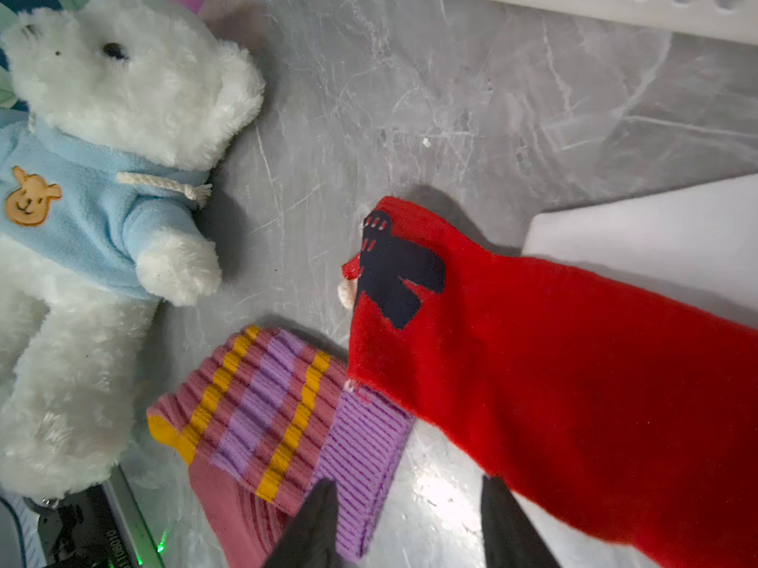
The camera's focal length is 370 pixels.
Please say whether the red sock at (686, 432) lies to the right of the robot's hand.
yes

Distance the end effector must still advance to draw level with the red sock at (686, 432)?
2.6 cm

